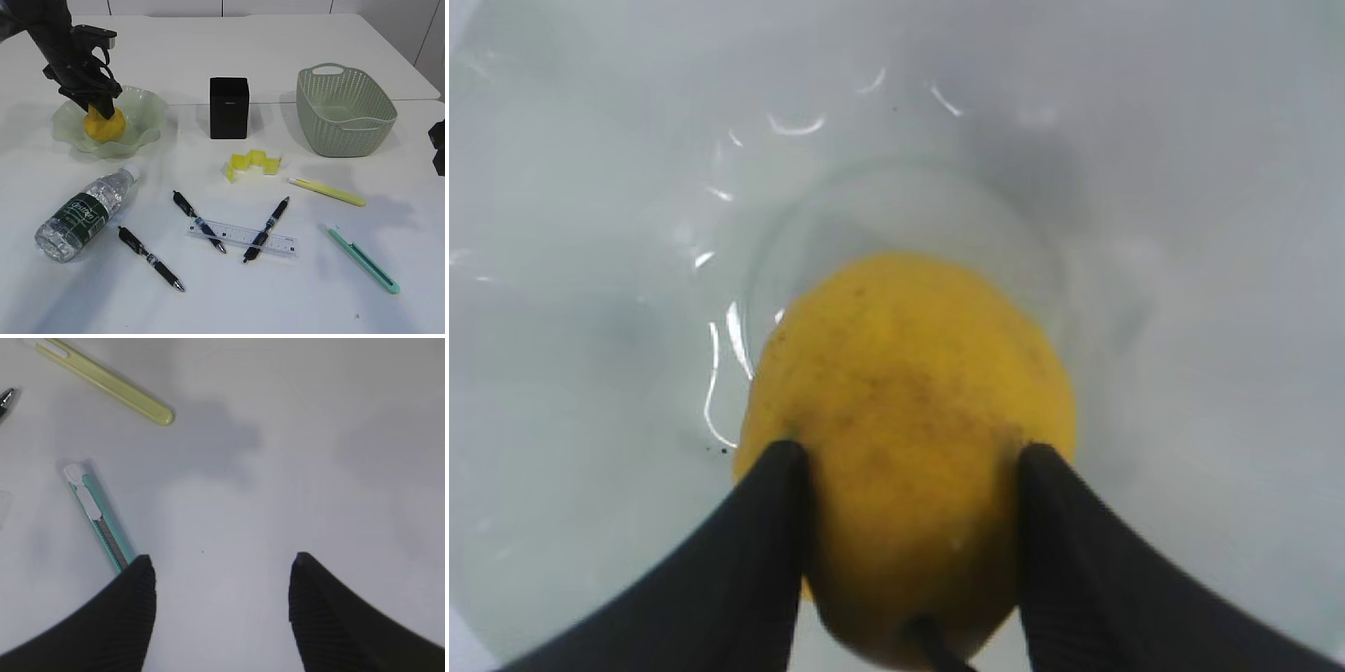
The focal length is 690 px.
The extra depth of pixel (1203, 96) over the pear at (911, 435) is 5.4 cm.
Pixel (858, 603) sits 9.7 cm from the camera.
From where the picture was taken, pixel (701, 180) is about 18.1 cm away.
Of the two, pixel (955, 322) and pixel (613, 325), the one nearest the camera is pixel (955, 322).
